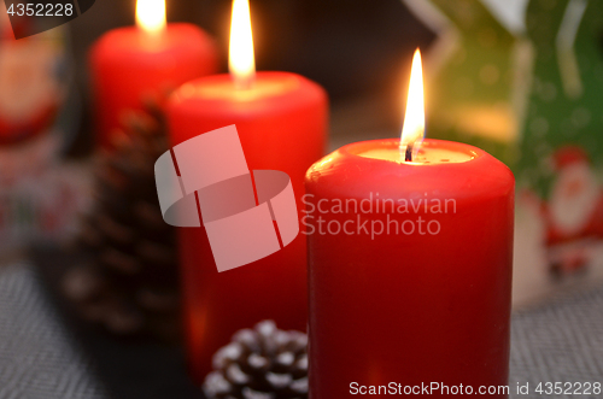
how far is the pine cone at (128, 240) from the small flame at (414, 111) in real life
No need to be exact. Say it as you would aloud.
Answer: one hundred fifty-nine millimetres
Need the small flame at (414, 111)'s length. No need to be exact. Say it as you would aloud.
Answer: thirty-three millimetres
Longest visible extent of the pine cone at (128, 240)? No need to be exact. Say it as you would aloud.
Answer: ninety-three millimetres
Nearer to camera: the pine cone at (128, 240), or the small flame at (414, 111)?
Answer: the small flame
